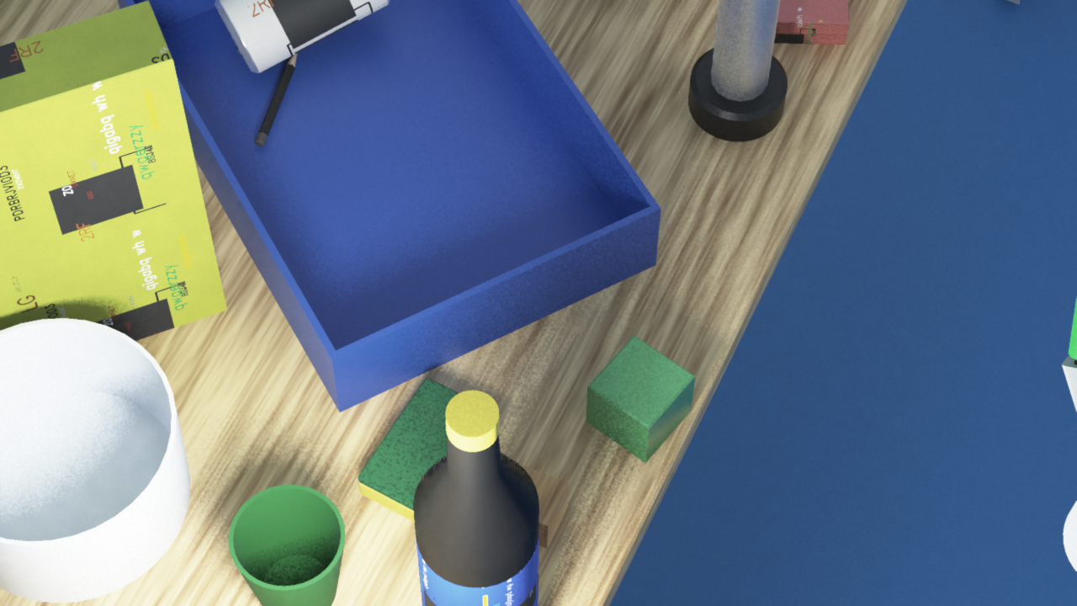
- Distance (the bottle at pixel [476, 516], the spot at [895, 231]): 1.4 m
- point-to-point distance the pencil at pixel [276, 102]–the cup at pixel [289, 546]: 0.4 m
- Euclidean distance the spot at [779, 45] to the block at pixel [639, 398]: 0.4 m
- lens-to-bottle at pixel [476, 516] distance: 1.3 m
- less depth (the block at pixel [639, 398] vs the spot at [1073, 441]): the block at pixel [639, 398]
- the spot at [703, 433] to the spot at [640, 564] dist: 0.2 m
